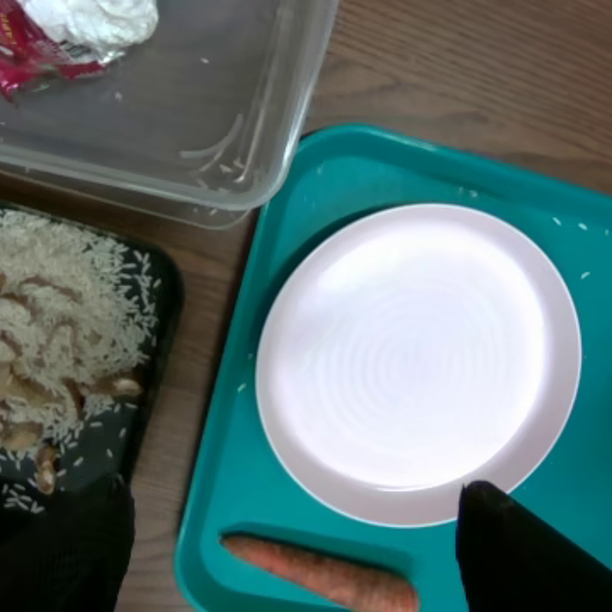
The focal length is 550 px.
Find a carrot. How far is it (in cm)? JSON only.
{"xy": [320, 568], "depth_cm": 32.7}
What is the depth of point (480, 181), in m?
0.308
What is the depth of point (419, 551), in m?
0.349
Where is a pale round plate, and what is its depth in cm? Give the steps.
Location: (422, 347)
Endpoints: (269, 438), (566, 290)
Apparent span = sqrt((566 - 269)^2 + (438 - 290)^2) = 332 px
Actual span ≈ 18.6 cm
Depth = focal length * actual span / apparent span = 550 * 18.6 / 332 = 30.8 cm
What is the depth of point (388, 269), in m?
0.305
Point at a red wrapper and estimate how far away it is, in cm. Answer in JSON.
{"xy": [29, 60], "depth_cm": 23.8}
